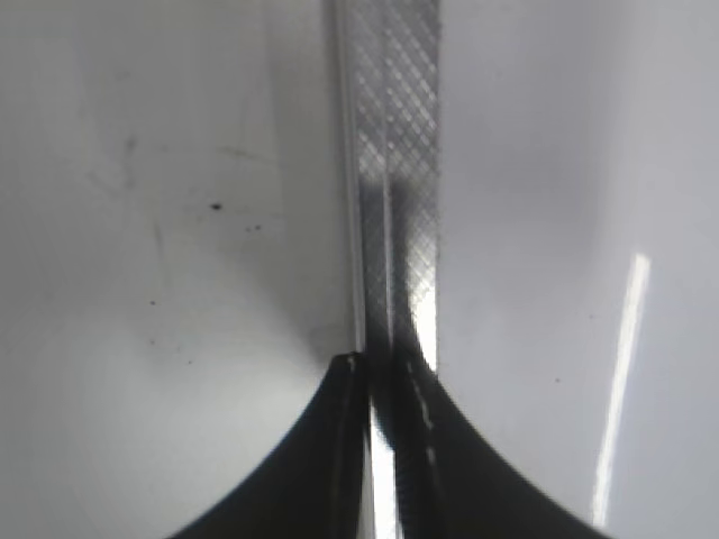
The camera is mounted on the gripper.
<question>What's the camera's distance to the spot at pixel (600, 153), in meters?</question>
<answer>Roughly 0.113 m</answer>
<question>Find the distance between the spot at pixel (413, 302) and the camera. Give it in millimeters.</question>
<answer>Roughly 110 mm</answer>
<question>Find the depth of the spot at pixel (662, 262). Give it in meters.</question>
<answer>Roughly 0.125 m</answer>
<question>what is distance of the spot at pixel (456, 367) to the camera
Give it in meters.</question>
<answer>Roughly 0.124 m</answer>
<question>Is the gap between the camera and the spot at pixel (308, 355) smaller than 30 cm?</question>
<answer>Yep</answer>
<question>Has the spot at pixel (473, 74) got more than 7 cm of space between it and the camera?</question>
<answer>Yep</answer>
